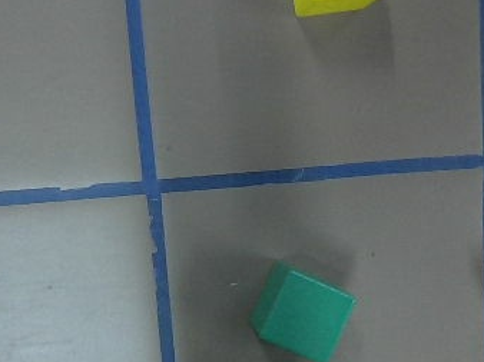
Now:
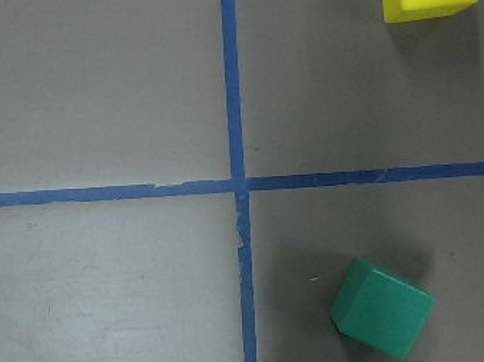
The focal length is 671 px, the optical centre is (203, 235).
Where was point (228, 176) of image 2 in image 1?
[139, 178]
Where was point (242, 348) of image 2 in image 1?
[160, 360]
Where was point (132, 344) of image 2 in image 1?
[41, 360]
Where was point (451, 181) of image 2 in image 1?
[370, 178]
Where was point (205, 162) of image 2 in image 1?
[114, 163]
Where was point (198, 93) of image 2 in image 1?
[104, 89]
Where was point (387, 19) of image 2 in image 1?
[298, 12]
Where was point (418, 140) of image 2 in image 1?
[335, 137]
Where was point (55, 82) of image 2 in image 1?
out of view
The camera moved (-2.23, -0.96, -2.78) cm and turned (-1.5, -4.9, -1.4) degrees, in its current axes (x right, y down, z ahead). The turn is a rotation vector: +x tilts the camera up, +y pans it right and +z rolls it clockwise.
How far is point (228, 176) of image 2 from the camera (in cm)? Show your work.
In image 1: (139, 178)
Lens distortion: small
Corrected for the turn = (139, 178) rotated by (1.5, 4.9, 1.4) degrees = (198, 160)
Disparity in x = 198 - 228 = -30 px
Pixels from centre = 198 - 203 = -5 px
Depth = (focal length * move right - pixels from centre * move ahead) / disparity = (671 * (-2.23) - (-5) * (-2.78)) / (-30) = (-1496.33 - 13.9) / (-30) = -1510.23 / (-30) = 50.3 cm
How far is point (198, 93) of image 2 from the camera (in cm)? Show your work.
In image 1: (104, 89)
Lens distortion: small
Corrected for the turn = (104, 89) rotated by (1.5, 4.9, 1.4) degrees = (165, 70)
Disparity in x = 165 - 198 = -33 px
Pixels from centre = 165 - 203 = -38 px
Depth = (focal length * move right - pixels from centre * move ahead) / disparity = (671 * (-2.23) - (-38) * (-2.78)) / (-33) = (-1496.33 - 105.64) / (-33) = -1601.97 / (-33) = 48.5 cm
